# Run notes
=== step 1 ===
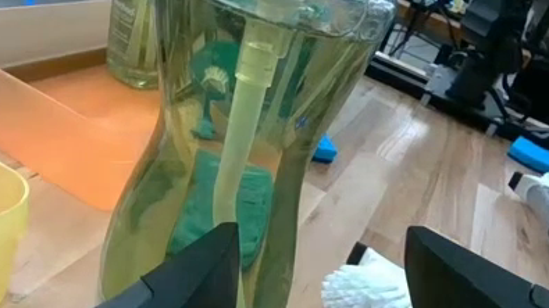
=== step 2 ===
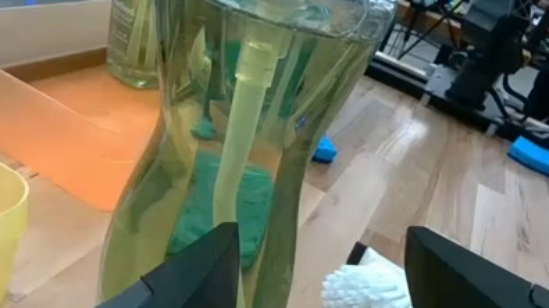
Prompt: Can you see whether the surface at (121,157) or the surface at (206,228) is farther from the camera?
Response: The surface at (121,157)

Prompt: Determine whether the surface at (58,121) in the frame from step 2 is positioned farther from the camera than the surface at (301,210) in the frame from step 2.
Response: No

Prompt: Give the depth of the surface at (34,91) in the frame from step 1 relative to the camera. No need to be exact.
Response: 28 centimeters

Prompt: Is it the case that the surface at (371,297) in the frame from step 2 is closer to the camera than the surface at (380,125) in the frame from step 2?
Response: Yes

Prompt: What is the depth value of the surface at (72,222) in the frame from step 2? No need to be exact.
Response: 30 centimeters

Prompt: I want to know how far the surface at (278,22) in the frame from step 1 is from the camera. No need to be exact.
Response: 10 centimeters

